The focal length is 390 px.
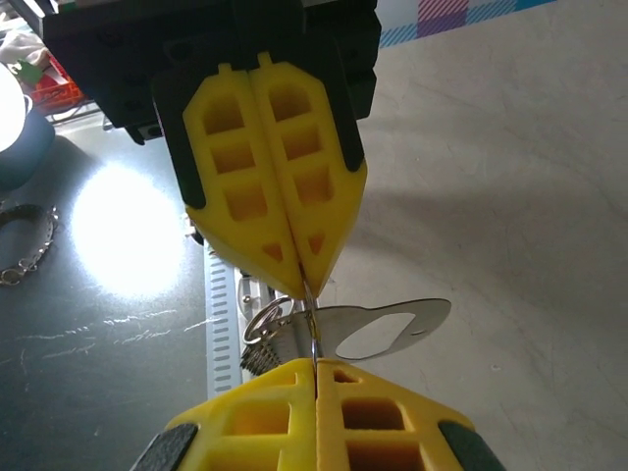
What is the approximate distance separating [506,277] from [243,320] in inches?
11.85

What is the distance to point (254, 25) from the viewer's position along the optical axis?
10.5 cm

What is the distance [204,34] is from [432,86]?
53.8 centimetres

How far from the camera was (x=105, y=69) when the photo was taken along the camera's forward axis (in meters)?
0.111

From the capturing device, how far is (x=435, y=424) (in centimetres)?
6.3

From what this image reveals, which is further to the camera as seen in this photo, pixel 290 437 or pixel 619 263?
pixel 619 263

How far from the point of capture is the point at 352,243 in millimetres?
475

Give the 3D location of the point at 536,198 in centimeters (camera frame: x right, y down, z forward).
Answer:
(27.1, -4.6, 45.8)

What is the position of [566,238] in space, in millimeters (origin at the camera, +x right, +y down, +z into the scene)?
(288, 2, 429)

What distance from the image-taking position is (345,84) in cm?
10.5

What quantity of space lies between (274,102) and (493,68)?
58.3cm

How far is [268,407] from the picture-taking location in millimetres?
72

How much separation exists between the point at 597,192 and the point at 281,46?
486 millimetres

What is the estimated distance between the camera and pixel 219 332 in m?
0.454

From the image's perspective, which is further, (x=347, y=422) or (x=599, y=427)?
(x=599, y=427)

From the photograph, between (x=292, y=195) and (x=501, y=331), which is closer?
(x=292, y=195)

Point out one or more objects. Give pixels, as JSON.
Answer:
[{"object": "keyring", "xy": [313, 329]}, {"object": "small ring", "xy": [262, 322]}, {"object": "flat silver tag", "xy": [432, 316]}]

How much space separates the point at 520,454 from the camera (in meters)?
0.345
